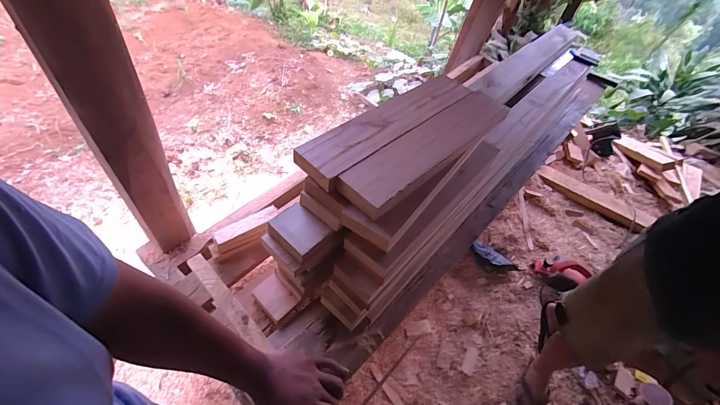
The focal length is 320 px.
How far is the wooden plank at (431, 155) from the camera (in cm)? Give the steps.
Edges: (350, 202), (487, 96)
True span ≈ 29.2 cm
Span in pixels = sqrt((487 - 350)^2 + (202 - 96)^2) = 173 px
Distance from the camera = focal length * true span / span in pixels = 320 * 29.2 / 173 = 54.0 cm
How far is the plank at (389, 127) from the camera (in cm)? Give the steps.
Edges: (306, 173), (446, 76)
True span ≈ 30.0 cm
Span in pixels = sqrt((446 - 306)^2 + (173 - 76)^2) = 170 px
Distance from the camera = focal length * true span / span in pixels = 320 * 30.0 / 170 = 56.5 cm
